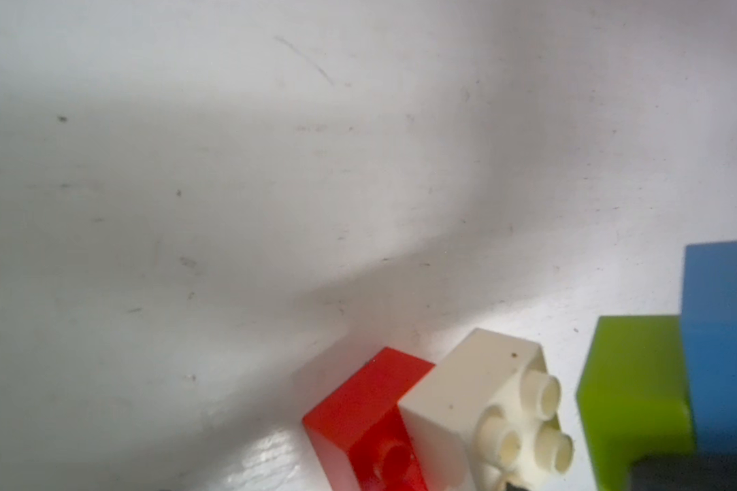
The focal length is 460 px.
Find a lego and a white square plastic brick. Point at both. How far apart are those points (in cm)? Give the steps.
Lego: pixel (356, 432), depth ≈ 10.0 cm
White square plastic brick: pixel (479, 411), depth ≈ 9.2 cm
Difference in the image plane ≈ 2.5 cm
Depth difference = 10.0 - 9.2 = 0.8 cm
Distance = sqrt(difference in the image plane^2 + depth difference^2) = sqrt(2.5^2 + 0.8^2) = 2.6 cm
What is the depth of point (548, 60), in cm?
15.7
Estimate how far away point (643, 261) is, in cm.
20.8
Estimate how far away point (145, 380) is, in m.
0.09
